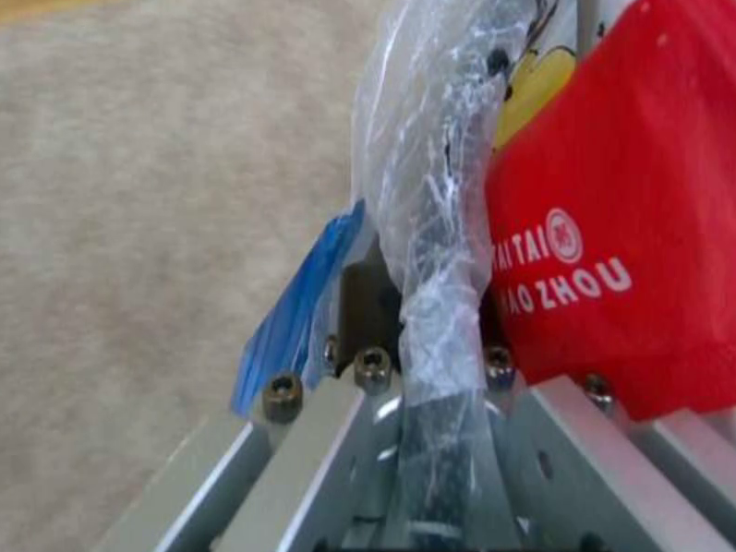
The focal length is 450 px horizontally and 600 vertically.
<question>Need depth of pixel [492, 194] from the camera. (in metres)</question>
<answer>0.109</answer>
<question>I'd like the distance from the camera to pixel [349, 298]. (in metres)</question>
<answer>0.117</answer>
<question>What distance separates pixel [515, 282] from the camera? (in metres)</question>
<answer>0.110</answer>
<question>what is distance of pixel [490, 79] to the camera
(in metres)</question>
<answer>0.110</answer>
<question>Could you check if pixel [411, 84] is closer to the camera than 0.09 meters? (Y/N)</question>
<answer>N</answer>
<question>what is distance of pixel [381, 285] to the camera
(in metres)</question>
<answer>0.115</answer>
